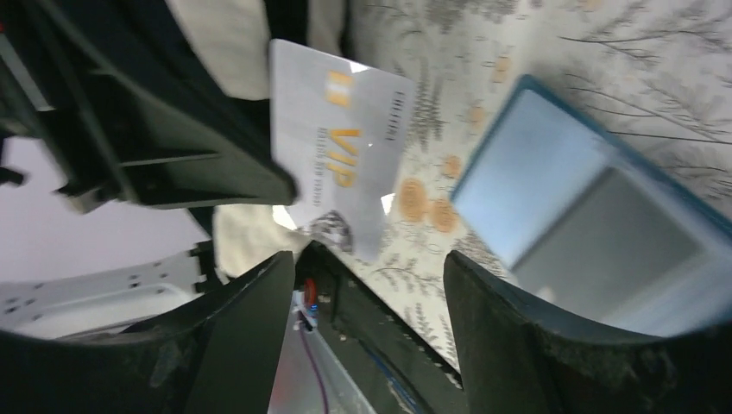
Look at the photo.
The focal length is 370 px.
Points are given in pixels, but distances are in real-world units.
| the point at (467, 211) ↔ the point at (533, 397) distance | 19.9 cm |
| the point at (533, 397) z distance from camera | 6.7 cm |
| the point at (467, 211) camera range | 26.0 cm |
| camera range to the point at (202, 188) | 17.5 cm |
| point-to-point distance the point at (500, 89)–the point at (39, 176) | 68.9 cm |
| measured distance the point at (202, 188) to the point at (570, 297) | 19.3 cm |
| camera-to-point at (570, 297) distance | 19.5 cm |
